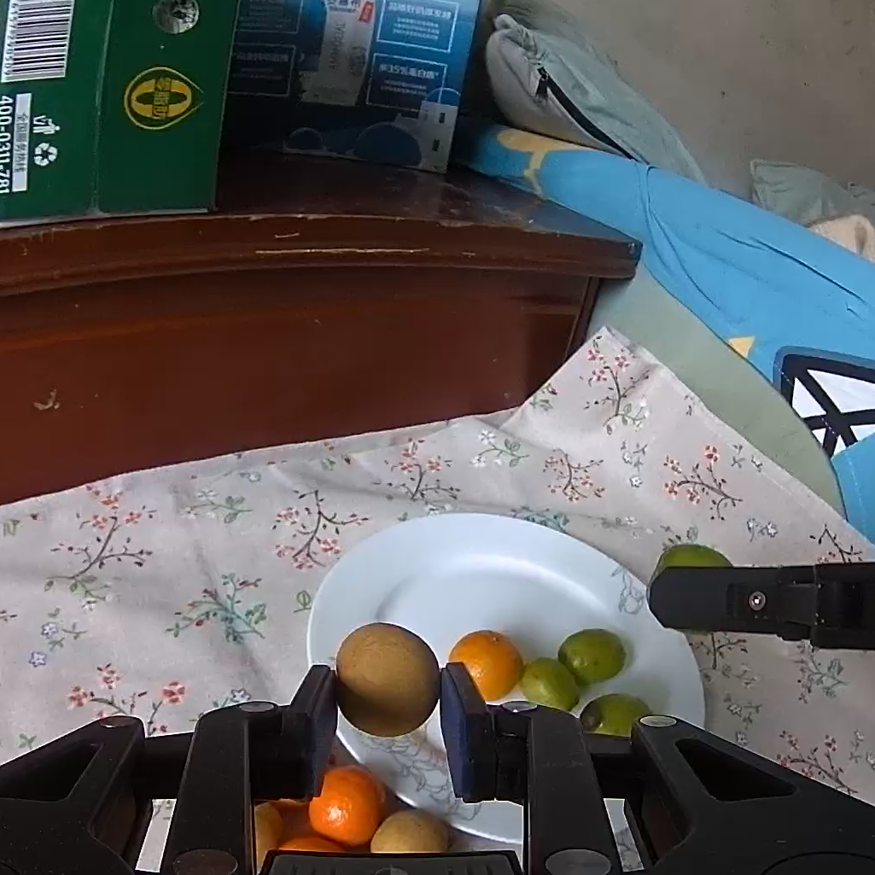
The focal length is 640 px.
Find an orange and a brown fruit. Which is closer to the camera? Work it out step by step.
Orange: at (488, 654), depth ≈ 28.0 cm
Brown fruit: at (384, 666), depth ≈ 14.7 cm
Compare the depths: 14.7 < 28.0
Closer: brown fruit
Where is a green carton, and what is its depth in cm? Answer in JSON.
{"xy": [109, 53], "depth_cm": 20.0}
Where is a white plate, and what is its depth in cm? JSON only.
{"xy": [446, 577], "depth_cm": 35.1}
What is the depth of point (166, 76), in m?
0.219
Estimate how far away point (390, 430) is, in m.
0.436
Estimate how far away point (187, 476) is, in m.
0.366
